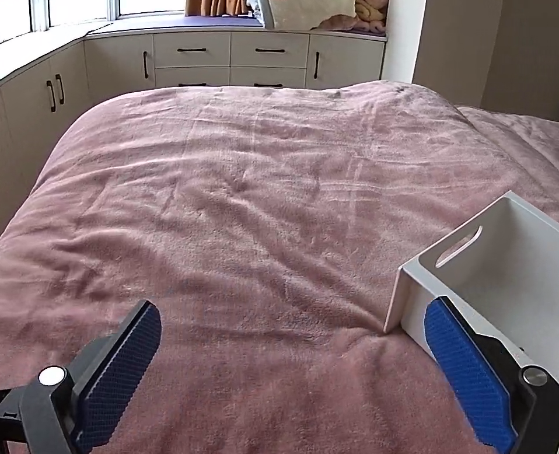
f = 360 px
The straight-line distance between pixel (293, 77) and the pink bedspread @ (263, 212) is 1328mm.
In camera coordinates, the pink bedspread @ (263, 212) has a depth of 447mm.
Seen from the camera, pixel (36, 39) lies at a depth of 1335mm.
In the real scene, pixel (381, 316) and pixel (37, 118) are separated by 1299mm, point to point.
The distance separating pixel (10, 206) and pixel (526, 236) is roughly 1287mm.
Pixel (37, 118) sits 1044mm from the camera.
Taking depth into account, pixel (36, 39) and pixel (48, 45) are 352mm apart.
